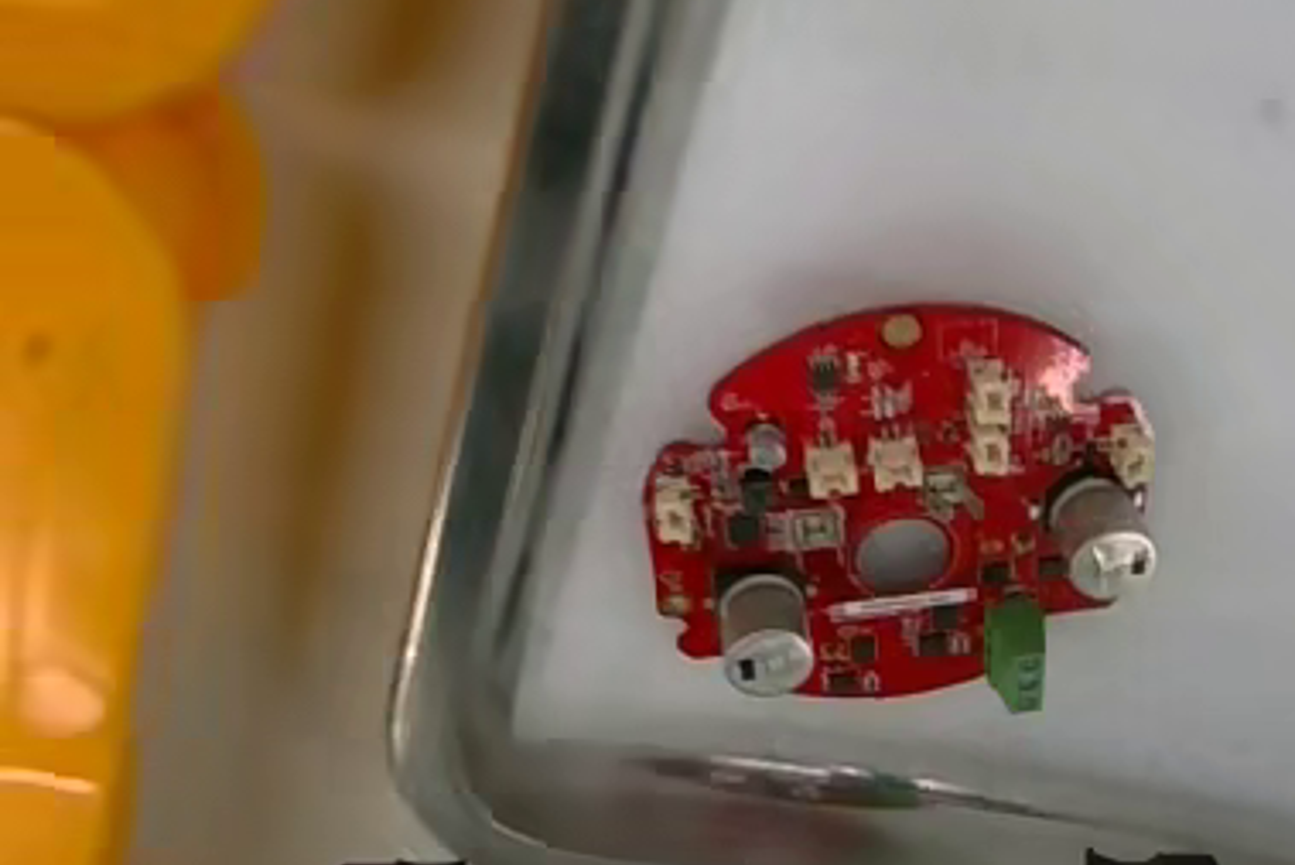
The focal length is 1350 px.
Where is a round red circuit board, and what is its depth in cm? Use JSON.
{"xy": [896, 507], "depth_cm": 24.1}
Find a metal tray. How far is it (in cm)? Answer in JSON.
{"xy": [568, 333], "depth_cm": 22.5}
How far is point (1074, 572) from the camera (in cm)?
23.4
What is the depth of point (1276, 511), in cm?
26.2
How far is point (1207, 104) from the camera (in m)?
0.231
